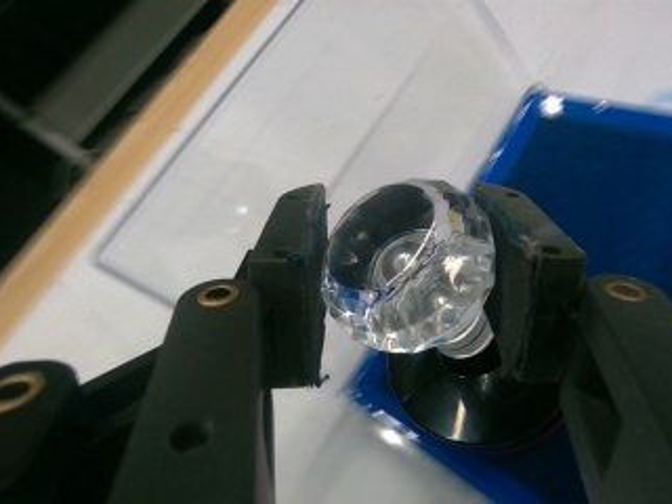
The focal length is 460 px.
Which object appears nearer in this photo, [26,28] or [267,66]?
[267,66]

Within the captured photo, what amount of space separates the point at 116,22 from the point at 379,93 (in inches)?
59.27

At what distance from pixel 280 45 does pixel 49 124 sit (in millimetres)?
1374

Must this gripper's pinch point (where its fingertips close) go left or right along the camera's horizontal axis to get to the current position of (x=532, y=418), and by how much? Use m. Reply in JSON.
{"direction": "right", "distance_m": 0.028}

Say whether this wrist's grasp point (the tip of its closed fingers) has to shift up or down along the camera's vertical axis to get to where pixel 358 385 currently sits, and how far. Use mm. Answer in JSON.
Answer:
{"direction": "down", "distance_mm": 47}

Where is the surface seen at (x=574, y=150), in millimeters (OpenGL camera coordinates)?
(82, 35, -150)

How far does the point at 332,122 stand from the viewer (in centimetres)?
24.1

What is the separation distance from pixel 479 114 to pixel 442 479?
0.483 ft

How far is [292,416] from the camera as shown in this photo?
172 mm

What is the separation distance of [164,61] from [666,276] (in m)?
1.742

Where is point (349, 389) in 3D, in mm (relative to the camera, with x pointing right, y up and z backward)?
(5, -44, -146)

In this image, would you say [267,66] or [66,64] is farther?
[66,64]

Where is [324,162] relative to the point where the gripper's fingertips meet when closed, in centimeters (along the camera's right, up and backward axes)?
(-2.0, 4.0, -12.3)

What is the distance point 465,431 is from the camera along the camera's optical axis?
99 mm

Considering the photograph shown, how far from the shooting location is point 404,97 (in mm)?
225

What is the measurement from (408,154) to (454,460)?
131 millimetres

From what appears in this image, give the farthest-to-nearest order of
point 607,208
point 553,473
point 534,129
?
1. point 534,129
2. point 607,208
3. point 553,473

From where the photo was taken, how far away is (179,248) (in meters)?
0.251

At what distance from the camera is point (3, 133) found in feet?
4.360

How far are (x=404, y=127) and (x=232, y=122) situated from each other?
0.395 feet

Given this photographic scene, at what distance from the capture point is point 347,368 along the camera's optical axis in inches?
6.65

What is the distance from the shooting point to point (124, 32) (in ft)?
4.774

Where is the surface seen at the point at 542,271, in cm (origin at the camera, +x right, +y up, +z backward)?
(3.2, -0.3, -6.7)

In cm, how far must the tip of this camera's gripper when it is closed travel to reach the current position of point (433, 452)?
6.6

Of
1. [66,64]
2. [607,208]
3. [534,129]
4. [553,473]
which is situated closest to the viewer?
[553,473]

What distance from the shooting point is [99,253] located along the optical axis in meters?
0.285

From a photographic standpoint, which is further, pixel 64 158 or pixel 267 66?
pixel 64 158
